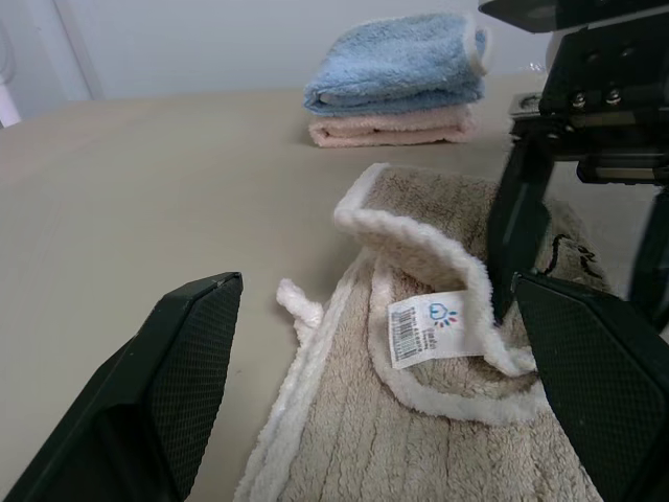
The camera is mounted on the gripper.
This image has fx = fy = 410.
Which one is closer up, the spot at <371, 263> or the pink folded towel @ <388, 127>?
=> spot at <371, 263>
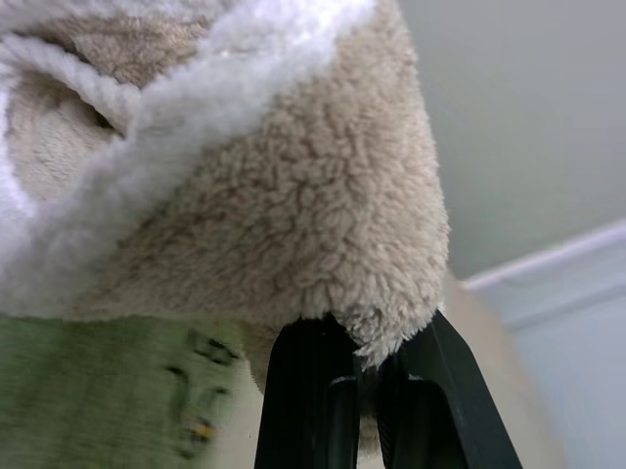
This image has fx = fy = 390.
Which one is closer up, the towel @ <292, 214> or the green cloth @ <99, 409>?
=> towel
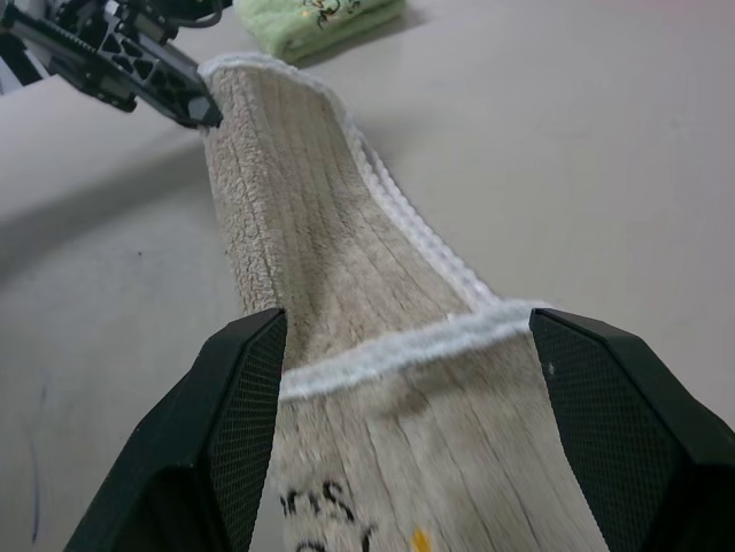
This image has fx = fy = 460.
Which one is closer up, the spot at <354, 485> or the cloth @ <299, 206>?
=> spot at <354, 485>
